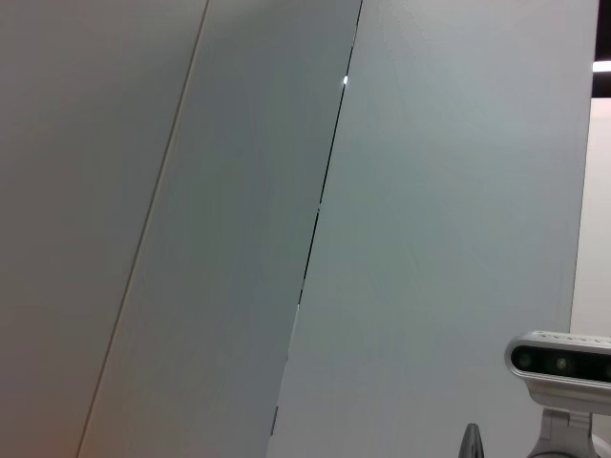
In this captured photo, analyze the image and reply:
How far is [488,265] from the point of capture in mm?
854

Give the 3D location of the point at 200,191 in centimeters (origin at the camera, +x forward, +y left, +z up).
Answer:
(69.0, 11.8, 4.8)

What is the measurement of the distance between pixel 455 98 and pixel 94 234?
654 millimetres

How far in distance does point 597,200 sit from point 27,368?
257.8 cm

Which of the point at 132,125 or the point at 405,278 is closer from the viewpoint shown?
the point at 132,125

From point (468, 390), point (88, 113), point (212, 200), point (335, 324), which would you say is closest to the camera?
point (88, 113)

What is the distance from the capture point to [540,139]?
2.915 feet

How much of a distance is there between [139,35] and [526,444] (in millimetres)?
674

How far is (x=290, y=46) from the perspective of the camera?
87.0 cm

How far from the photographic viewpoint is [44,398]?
51.4 centimetres

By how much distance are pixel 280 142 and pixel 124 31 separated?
12.99 inches

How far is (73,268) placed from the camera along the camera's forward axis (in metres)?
0.529

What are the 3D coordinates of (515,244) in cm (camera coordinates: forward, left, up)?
(84.9, -31.3, -1.9)

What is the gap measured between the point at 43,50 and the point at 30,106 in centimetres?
4.9

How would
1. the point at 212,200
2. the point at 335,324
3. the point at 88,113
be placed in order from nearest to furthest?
the point at 88,113 < the point at 212,200 < the point at 335,324

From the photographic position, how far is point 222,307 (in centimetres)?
75.4

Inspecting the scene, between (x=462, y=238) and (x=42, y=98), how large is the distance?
619 mm

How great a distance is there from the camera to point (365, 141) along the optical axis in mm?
1007

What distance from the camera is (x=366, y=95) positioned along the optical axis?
1.038 meters

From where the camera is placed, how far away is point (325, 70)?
0.977 m

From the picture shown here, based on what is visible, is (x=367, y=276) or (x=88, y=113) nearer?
(x=88, y=113)

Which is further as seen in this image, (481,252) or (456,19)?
(456,19)

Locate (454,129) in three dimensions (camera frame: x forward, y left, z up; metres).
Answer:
(0.949, -0.252, 0.167)
